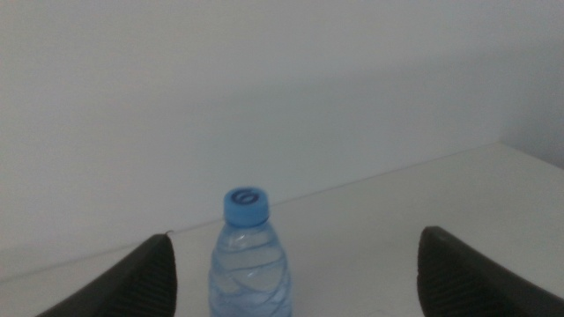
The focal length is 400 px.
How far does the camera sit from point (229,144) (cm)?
49.7 cm
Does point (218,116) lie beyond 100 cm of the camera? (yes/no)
no
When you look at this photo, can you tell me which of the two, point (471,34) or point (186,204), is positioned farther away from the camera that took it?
point (471,34)
